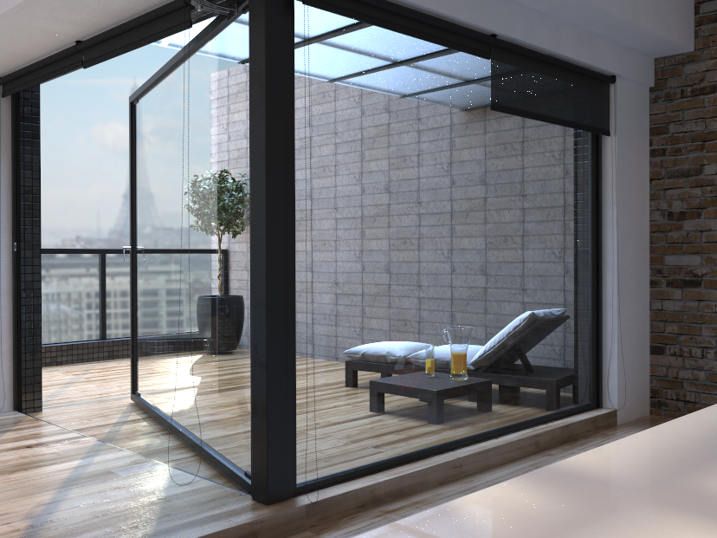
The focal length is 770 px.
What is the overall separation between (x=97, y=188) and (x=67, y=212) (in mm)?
1982

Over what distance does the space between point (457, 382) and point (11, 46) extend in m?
2.88

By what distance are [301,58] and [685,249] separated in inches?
118

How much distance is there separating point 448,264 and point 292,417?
118 cm

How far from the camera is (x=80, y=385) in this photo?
19.4ft

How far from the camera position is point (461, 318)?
12.6 feet

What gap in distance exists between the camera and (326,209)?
3.19 m

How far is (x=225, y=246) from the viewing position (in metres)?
3.44

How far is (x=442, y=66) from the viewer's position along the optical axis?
12.2ft

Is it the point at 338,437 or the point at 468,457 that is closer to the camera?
the point at 338,437

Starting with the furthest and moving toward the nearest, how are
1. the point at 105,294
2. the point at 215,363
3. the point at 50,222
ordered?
the point at 50,222
the point at 105,294
the point at 215,363

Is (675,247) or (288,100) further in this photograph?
(675,247)

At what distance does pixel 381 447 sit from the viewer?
344 centimetres

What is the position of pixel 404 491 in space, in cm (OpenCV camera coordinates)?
(20, 97, 336)

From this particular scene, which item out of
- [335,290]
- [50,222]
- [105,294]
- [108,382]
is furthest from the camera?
[50,222]

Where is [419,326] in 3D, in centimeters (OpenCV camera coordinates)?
(29, 27, 362)

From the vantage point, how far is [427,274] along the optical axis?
366 cm

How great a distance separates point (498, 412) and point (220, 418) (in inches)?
58.3

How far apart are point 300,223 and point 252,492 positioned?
3.52 feet

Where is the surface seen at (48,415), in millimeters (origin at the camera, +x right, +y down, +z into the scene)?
(-1932, 913, 4818)

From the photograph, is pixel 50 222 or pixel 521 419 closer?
pixel 521 419

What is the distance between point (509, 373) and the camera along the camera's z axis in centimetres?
414

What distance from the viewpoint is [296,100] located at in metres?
3.08
